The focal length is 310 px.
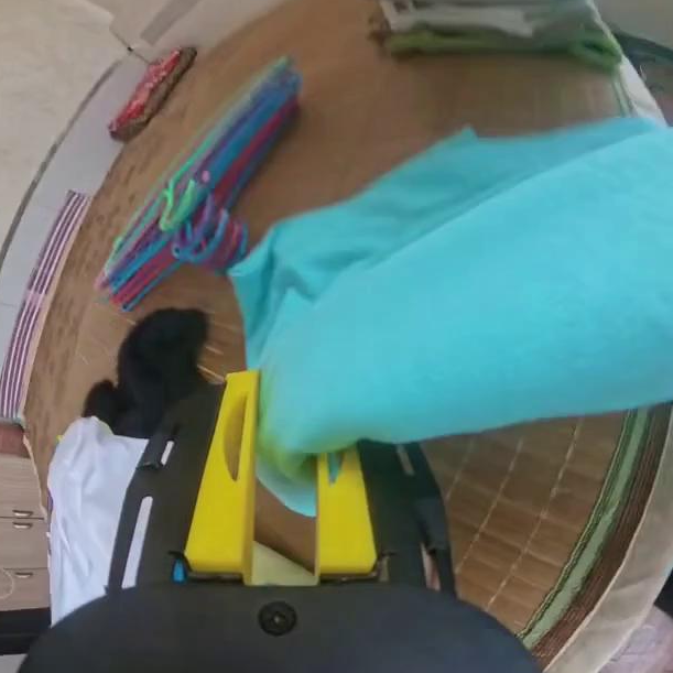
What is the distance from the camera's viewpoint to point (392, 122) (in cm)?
33.8

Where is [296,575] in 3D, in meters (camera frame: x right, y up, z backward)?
(-0.026, -0.188, -0.199)

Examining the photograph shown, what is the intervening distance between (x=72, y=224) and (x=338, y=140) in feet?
5.724

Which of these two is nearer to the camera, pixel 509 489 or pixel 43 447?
pixel 509 489

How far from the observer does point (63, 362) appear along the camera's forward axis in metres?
0.798

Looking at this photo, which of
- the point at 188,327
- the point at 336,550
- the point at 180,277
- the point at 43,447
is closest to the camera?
the point at 336,550

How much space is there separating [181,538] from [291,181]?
422 millimetres

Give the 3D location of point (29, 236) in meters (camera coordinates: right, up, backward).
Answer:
(-1.607, 0.613, -1.103)

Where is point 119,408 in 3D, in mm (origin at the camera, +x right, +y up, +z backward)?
(-299, -94, -355)

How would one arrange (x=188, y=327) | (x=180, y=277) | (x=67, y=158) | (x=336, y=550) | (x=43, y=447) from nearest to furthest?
(x=336, y=550)
(x=188, y=327)
(x=180, y=277)
(x=43, y=447)
(x=67, y=158)

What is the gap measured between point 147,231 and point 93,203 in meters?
1.500

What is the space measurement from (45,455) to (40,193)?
140.9 cm

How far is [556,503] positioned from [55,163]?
2203 millimetres

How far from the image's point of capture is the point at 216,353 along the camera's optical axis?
1.148 feet

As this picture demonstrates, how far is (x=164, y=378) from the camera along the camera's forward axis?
325 mm

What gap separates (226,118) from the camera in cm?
38.5

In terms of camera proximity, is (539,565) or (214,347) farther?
(214,347)

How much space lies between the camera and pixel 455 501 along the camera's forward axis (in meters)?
0.169

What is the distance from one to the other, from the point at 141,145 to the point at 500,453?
1637mm

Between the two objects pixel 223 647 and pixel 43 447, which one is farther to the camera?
pixel 43 447

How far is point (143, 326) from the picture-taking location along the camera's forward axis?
1.082 ft

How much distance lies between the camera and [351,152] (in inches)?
13.84

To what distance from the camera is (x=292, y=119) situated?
1.502 feet
